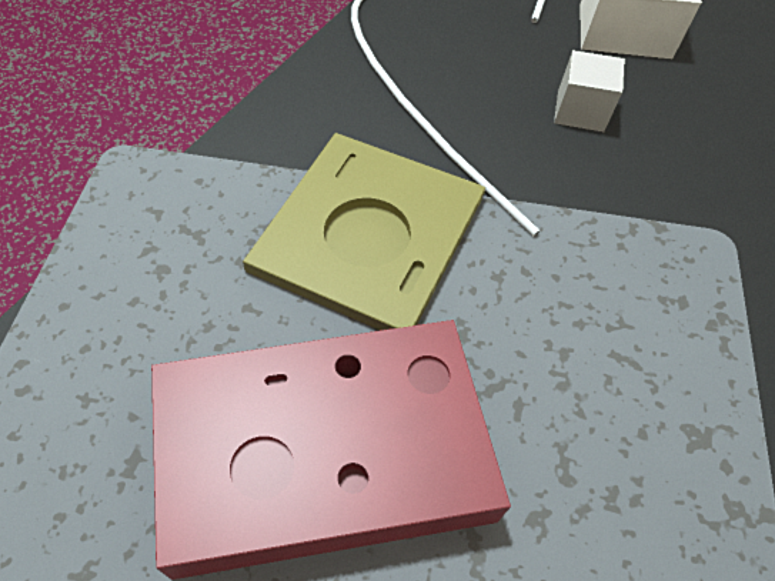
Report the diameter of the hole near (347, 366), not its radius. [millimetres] About 13mm.
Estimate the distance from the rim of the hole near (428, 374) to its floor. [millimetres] About 3mm.
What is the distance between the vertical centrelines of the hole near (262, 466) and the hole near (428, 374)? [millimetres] About 92mm.
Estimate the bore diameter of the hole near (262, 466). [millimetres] About 30mm.
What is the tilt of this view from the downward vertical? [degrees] About 33 deg.
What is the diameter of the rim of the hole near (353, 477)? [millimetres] About 14mm.
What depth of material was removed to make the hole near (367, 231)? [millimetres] About 8mm.
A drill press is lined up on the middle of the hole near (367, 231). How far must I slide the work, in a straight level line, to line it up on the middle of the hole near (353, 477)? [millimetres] About 156mm.
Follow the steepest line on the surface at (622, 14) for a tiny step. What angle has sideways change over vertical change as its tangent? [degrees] About 0 deg.
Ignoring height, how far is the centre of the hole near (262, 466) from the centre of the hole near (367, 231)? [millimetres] About 160mm.
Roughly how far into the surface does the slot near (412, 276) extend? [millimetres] About 5mm.
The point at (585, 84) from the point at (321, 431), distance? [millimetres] About 290mm.
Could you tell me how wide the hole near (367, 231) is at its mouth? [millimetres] About 52mm.
